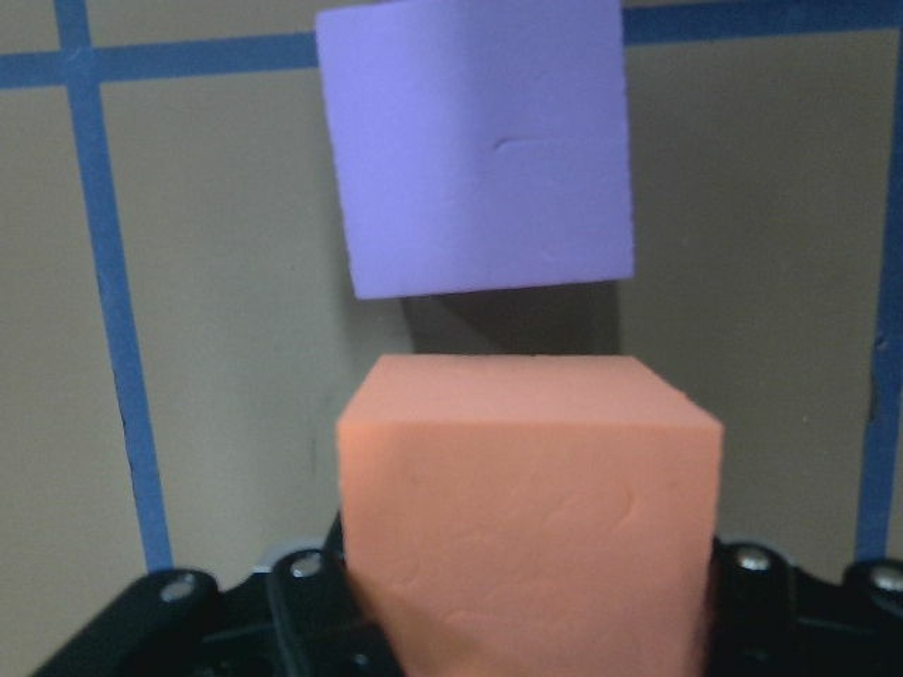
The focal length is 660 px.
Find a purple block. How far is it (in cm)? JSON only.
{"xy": [477, 112], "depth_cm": 13.3}
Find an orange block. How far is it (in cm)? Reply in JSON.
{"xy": [528, 497], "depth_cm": 10.3}
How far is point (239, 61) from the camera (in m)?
0.19
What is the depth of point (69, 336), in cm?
21.4
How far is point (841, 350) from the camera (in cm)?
20.1
